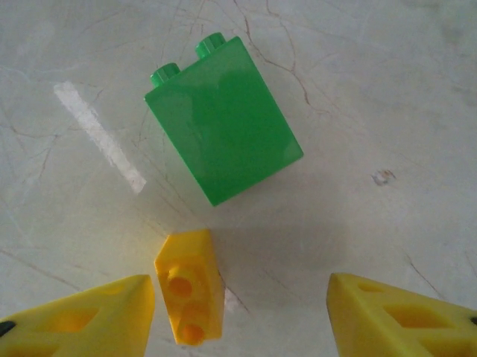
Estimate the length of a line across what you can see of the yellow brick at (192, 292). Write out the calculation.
True size ≈ 3.5 cm
Opposite edges: (178, 233), (204, 339)
Apparent size = √((204 − 178)² + (339 − 233)²) = 109 px
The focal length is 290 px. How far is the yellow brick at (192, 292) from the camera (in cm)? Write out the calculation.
Distance = focal length × true size / apparent size = 290 × 3.5 / 109 = 9.3 cm
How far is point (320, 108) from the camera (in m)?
0.096
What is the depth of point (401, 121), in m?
0.097
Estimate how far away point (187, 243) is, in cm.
9.7
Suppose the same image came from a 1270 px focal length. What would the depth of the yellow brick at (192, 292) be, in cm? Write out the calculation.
Distance = focal length × true size / apparent size = 1270 × 3.5 / 109 = 40.8 cm
